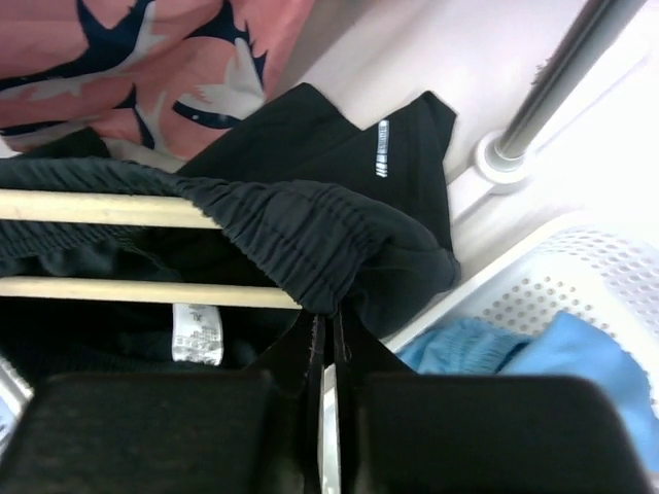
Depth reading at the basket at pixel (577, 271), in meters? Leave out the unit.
0.375
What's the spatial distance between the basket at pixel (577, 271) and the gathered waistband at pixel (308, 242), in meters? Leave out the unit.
0.346
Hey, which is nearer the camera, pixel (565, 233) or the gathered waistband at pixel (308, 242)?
gathered waistband at pixel (308, 242)
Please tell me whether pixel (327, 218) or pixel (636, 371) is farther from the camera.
pixel (636, 371)
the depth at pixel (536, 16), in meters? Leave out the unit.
0.429
